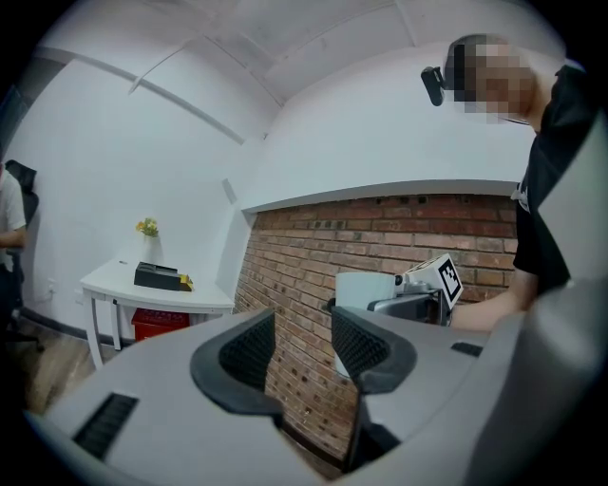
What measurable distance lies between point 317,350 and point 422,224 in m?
0.71

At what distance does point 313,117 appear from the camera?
913 mm

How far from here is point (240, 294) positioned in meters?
1.09

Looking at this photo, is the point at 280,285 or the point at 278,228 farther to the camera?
the point at 278,228

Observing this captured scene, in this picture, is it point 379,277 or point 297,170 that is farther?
point 297,170

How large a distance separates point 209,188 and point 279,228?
0.75 meters

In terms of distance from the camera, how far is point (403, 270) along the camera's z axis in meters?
0.47

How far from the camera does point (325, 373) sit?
518 millimetres

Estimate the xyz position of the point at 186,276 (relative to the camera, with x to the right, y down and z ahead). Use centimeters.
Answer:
(-78.4, 23.4, 79.1)

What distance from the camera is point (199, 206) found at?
3.382ft

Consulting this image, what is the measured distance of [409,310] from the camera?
116 mm

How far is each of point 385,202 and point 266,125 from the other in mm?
1599

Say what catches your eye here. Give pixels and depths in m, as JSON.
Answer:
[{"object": "cup", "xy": [363, 295], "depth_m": 0.135}]

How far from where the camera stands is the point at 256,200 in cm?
103.3

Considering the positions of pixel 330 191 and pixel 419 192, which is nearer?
pixel 419 192

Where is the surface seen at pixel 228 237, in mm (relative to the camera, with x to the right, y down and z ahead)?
(-627, -34, 1112)

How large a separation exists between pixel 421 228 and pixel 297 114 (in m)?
1.44

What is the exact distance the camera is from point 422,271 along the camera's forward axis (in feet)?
0.57
